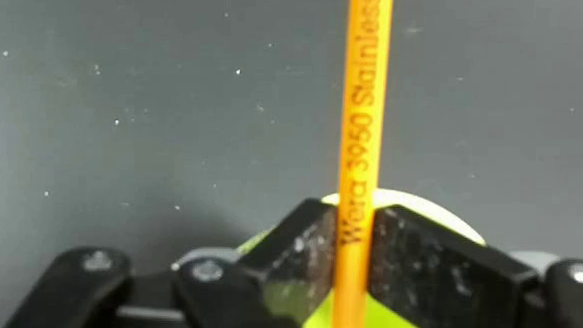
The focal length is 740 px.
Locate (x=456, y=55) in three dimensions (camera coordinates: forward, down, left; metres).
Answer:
(0.359, -0.052, -0.077)

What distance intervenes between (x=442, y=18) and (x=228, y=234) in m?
0.158

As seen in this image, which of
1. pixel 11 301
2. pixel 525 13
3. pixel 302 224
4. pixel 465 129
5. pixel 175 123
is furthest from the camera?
pixel 525 13

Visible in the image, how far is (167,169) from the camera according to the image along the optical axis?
28.3 centimetres

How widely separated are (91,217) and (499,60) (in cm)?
21.4

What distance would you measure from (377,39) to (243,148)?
158 millimetres

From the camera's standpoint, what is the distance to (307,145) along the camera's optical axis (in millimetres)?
312

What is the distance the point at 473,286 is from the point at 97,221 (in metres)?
0.169

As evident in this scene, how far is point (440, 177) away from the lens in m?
0.334

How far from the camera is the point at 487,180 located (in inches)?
13.54

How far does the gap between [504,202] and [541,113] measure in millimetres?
54

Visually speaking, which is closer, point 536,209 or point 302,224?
point 302,224

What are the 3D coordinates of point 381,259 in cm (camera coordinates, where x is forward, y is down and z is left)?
(15.7, 2.0, -1.8)

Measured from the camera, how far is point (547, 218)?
1.152 ft

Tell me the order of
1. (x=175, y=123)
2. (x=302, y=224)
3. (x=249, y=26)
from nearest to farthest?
(x=302, y=224) < (x=175, y=123) < (x=249, y=26)

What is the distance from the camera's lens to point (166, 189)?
280mm

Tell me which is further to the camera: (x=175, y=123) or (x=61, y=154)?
(x=175, y=123)

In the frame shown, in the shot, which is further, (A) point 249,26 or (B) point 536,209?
(B) point 536,209

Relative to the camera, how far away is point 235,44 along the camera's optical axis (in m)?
0.312

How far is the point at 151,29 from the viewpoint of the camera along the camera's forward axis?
29.8cm

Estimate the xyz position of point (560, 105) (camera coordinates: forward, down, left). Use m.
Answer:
(0.376, -0.029, -0.131)

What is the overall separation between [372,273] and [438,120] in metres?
0.195

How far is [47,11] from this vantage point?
0.925 ft
